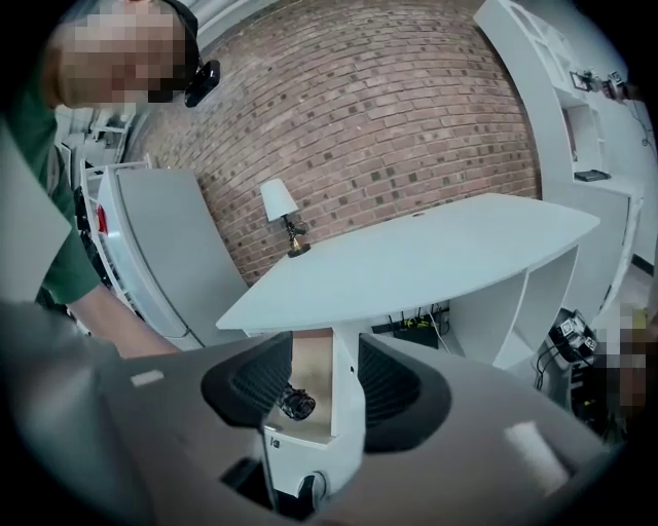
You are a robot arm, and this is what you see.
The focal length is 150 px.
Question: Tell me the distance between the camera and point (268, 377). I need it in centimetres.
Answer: 7.0cm

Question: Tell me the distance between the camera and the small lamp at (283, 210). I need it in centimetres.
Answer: 66.8cm

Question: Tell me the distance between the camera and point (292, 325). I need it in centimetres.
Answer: 29.8cm

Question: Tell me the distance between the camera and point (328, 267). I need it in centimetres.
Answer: 49.2cm

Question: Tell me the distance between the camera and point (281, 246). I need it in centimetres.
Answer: 90.8cm

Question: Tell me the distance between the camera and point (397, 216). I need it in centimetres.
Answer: 73.1cm

